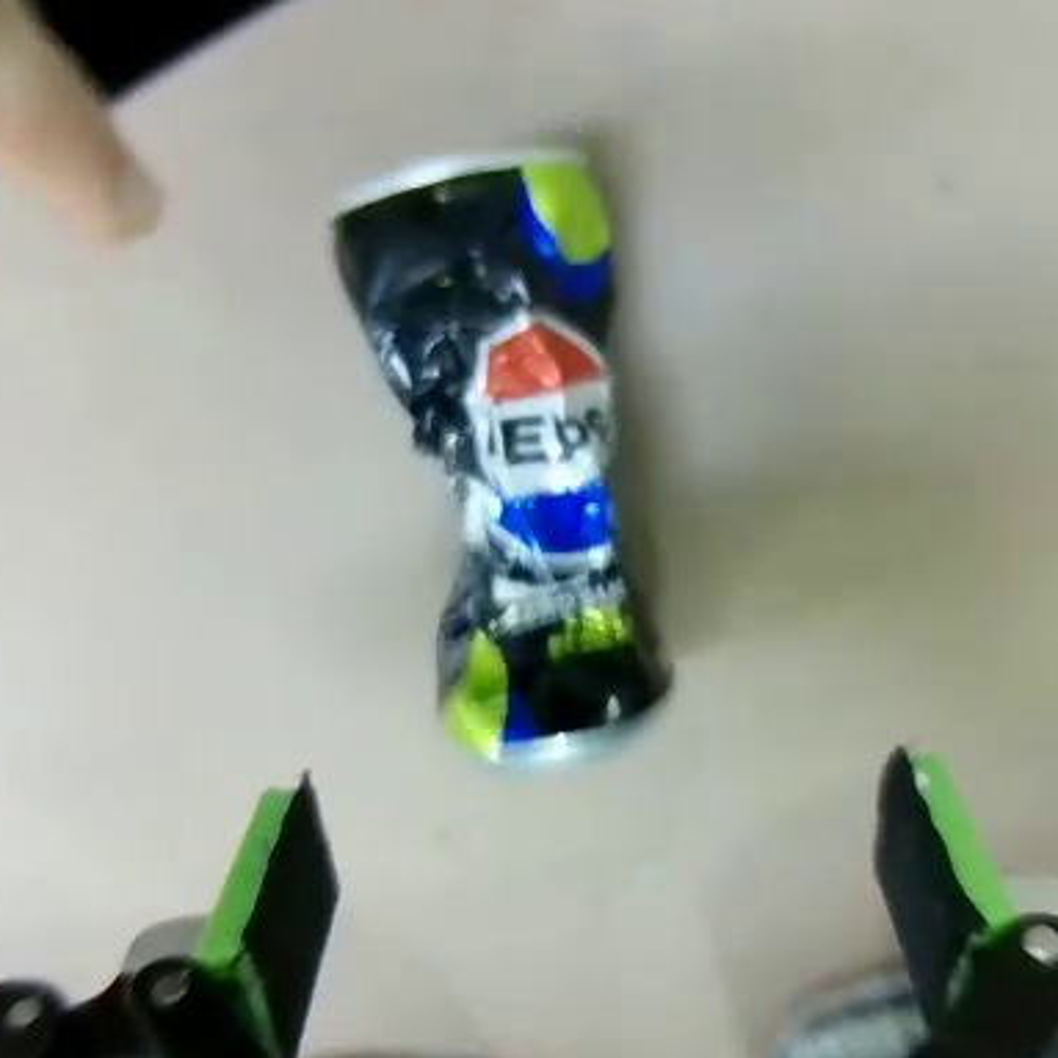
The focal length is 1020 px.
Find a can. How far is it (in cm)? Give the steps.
Location: (506, 451)
Endpoints: (455, 162), (591, 746)
Apparent span = √((591 - 455)² + (746 - 162)²) = 600 px
Real span ≈ 10.8 cm
Depth = focal length × real span / apparent span = 1020 × 10.8 / 600 = 18.4 cm
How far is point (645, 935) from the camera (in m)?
0.25
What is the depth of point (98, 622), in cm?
27.0
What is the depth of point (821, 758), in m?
0.23
